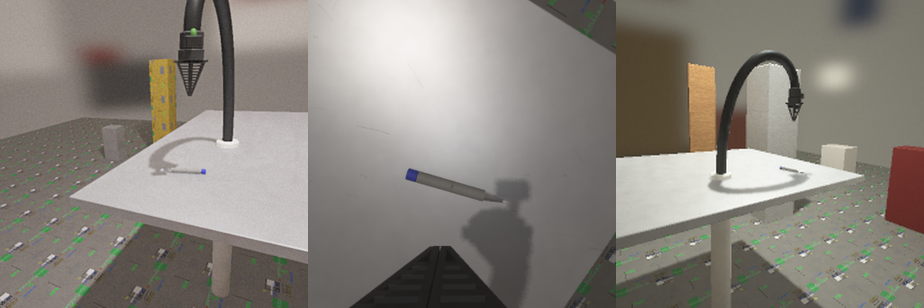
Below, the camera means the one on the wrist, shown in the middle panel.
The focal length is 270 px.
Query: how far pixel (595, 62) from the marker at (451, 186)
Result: 24.8 cm
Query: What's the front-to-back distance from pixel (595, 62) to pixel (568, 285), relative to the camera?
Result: 5.6 cm
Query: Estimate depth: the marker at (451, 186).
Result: 35.5 cm
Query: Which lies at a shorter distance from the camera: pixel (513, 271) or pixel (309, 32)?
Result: pixel (309, 32)
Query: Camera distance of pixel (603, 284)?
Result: 131.6 cm
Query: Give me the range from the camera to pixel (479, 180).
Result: 37.1 cm
